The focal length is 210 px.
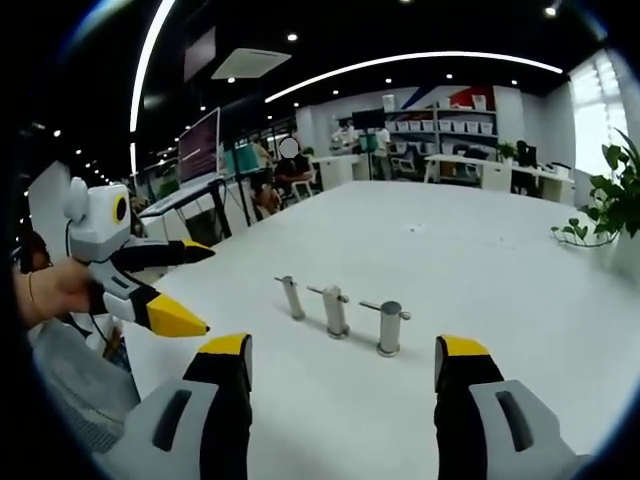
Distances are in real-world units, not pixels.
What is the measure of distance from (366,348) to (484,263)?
0.270 metres

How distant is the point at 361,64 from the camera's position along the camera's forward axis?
131.77 inches

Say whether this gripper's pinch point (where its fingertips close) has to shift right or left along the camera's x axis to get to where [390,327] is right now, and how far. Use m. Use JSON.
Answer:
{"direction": "right", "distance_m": 0.049}

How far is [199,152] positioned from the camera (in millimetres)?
598

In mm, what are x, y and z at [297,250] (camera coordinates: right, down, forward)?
(-79, 14, 453)

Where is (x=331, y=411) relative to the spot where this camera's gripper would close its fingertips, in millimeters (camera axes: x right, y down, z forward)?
(-6, 91, 22)

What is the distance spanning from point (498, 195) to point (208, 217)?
247.0 cm

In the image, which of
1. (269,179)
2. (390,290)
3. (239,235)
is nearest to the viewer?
(390,290)

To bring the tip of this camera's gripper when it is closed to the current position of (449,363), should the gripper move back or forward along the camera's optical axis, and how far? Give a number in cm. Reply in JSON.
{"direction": "back", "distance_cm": 5.5}

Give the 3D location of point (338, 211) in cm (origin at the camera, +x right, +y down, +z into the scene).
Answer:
(1.4, -10.3, 66.9)

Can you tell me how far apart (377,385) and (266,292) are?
22.7 centimetres

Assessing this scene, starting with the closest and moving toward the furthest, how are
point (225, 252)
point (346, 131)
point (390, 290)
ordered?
point (390, 290)
point (225, 252)
point (346, 131)

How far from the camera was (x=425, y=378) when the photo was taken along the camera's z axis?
0.537 ft

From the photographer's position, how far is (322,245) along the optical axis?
0.461 metres

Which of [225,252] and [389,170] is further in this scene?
[389,170]

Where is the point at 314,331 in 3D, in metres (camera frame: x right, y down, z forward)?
(-0.024, 0.108, 0.245)

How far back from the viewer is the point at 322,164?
3.608m

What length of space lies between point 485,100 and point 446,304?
573.7cm

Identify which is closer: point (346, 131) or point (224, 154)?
point (224, 154)

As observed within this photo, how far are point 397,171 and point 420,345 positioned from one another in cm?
518.4

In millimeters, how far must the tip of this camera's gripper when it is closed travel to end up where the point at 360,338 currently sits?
116

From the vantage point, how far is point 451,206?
1.996ft

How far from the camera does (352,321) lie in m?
0.254

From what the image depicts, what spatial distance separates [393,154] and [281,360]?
5522 mm

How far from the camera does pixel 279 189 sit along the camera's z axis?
2.343 metres

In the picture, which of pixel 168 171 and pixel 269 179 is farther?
pixel 168 171

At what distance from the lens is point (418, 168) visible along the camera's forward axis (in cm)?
462.5
